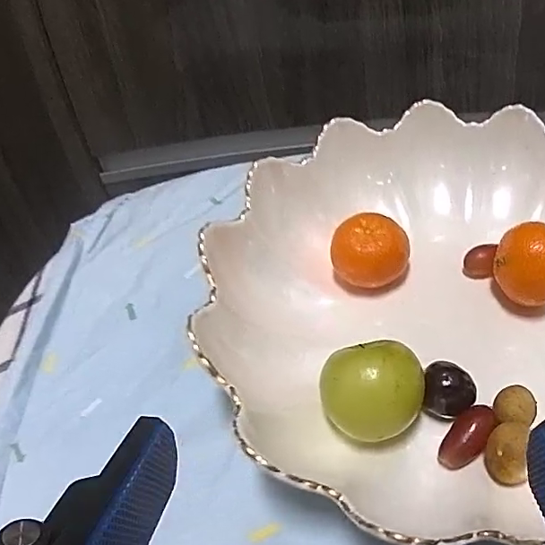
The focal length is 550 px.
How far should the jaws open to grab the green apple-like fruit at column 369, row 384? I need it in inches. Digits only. 1.8
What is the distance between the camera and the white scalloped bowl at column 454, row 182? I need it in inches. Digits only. 13.9
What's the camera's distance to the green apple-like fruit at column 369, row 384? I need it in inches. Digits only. 9.3
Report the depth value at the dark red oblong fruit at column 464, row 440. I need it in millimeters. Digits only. 240
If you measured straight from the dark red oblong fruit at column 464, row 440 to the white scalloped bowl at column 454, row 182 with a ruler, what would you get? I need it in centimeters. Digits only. 17.8
